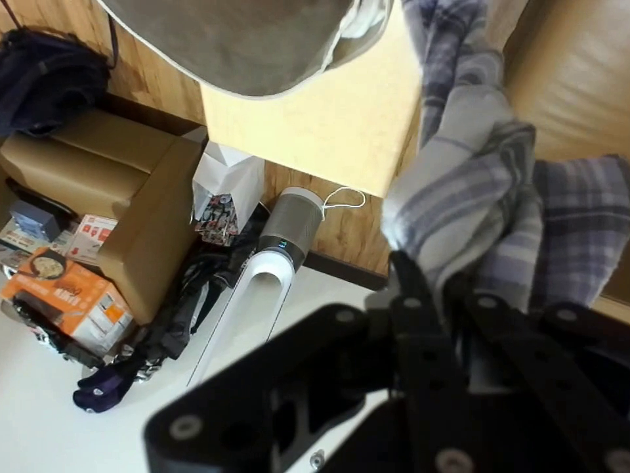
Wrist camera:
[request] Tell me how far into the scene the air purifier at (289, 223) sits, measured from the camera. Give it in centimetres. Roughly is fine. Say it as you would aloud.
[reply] Two hundred centimetres.
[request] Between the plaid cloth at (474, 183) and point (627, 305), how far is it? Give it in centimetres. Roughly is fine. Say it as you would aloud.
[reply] Ninety-two centimetres.
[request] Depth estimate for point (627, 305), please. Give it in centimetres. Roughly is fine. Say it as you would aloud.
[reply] Eighty-eight centimetres.
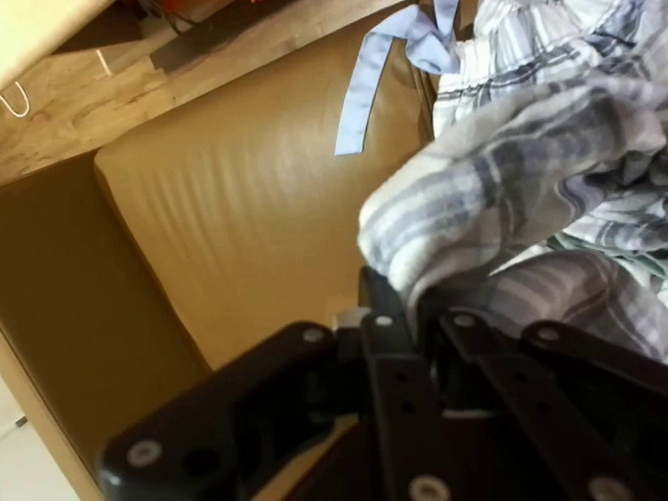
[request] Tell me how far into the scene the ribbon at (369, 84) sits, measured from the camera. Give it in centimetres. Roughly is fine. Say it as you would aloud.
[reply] Fifty-three centimetres.
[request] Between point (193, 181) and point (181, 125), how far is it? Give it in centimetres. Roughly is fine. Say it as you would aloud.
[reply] Eight centimetres.
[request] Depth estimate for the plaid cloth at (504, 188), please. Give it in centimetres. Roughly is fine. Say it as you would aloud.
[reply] Sixteen centimetres.
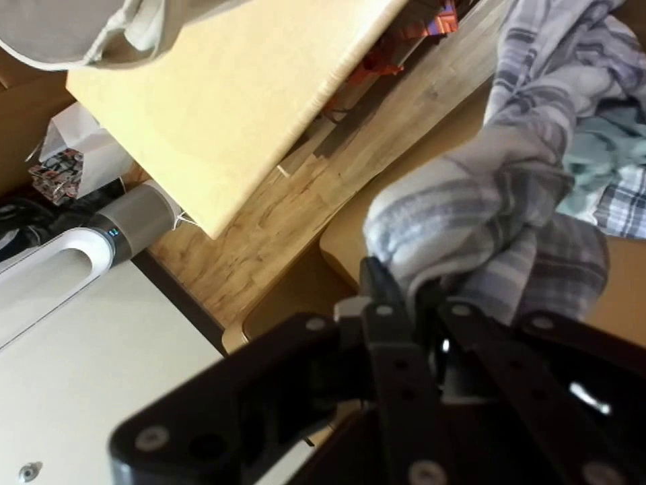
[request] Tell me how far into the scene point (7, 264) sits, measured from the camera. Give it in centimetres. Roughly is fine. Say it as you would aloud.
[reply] One hundred eighty-eight centimetres.
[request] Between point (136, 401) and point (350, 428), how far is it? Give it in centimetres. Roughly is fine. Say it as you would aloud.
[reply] Two hundred twenty centimetres.
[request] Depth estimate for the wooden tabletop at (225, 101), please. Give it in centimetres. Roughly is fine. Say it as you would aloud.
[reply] Eighty-nine centimetres.
